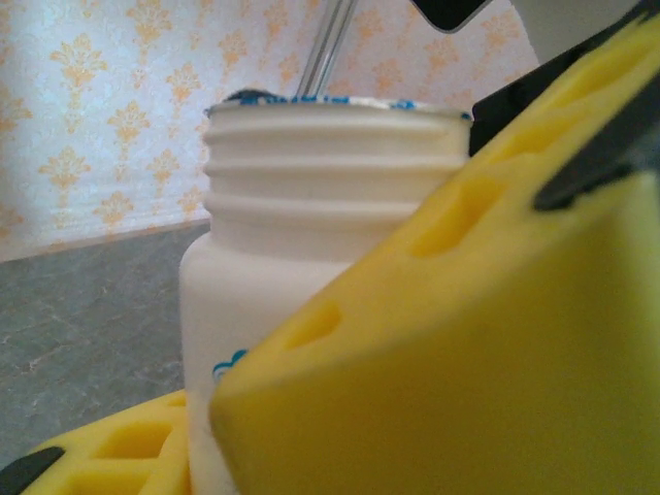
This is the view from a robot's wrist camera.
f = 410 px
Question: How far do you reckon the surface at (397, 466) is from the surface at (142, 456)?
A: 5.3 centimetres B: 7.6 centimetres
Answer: A

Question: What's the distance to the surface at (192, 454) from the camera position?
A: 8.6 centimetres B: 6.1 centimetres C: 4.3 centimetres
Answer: B

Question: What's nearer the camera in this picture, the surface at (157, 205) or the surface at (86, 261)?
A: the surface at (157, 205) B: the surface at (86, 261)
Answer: B

